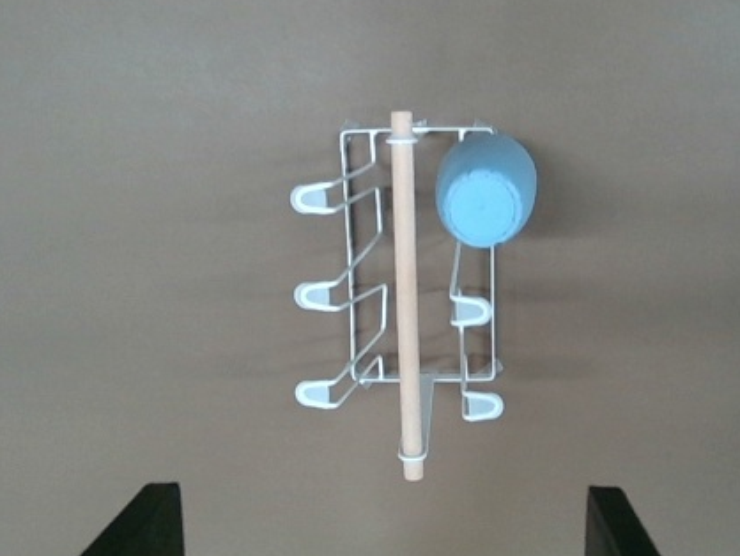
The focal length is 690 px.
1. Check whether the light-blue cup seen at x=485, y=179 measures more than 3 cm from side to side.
Yes.
